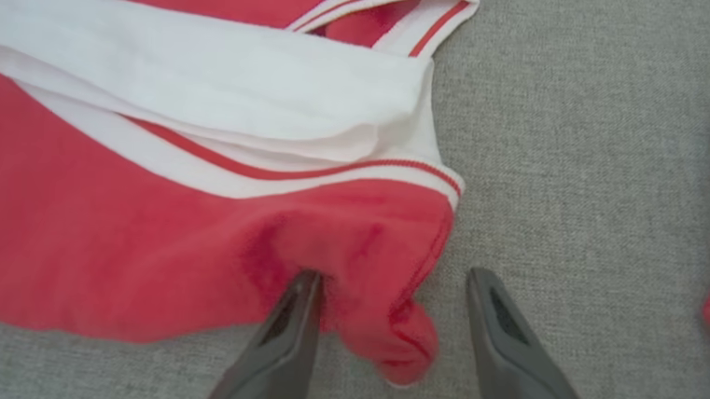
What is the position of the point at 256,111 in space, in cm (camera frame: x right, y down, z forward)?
(-2.6, -2.3, 12.7)

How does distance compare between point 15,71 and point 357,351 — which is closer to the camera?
point 357,351

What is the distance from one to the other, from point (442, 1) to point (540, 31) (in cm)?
3.8

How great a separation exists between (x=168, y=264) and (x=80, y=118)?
0.06m

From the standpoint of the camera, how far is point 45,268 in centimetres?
12.4

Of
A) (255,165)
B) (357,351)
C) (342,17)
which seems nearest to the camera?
(357,351)

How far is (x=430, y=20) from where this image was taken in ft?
0.56

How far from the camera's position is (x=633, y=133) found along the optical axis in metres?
0.14

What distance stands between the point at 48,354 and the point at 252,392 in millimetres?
84

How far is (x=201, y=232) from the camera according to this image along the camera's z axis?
0.12 meters

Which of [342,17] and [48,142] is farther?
[342,17]

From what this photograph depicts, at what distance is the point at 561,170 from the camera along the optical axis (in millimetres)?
135

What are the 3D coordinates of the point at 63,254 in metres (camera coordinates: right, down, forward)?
(-0.074, 0.014, 0.124)

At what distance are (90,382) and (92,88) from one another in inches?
3.12

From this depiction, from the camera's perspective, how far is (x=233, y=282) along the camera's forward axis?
0.11m

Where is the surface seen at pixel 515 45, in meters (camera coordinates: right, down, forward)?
(0.058, -0.056, 0.164)

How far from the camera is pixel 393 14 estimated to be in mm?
171

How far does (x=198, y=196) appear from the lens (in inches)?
5.03

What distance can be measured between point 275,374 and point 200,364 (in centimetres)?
5.0

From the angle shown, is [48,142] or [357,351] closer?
[357,351]

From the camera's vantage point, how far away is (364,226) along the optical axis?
0.10 meters

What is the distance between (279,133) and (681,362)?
0.385 feet

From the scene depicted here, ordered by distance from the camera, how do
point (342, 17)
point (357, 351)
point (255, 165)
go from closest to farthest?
point (357, 351) < point (255, 165) < point (342, 17)
